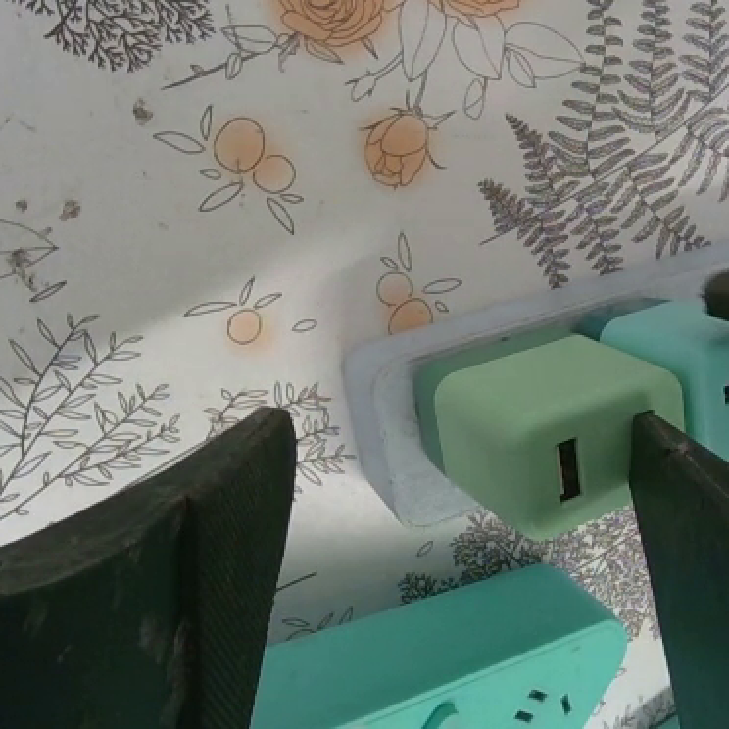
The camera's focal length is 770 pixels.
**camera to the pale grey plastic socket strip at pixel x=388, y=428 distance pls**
around 7.2 inches

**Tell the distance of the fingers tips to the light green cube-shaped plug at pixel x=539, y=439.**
around 0.8 inches

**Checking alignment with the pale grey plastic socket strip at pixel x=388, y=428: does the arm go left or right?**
left

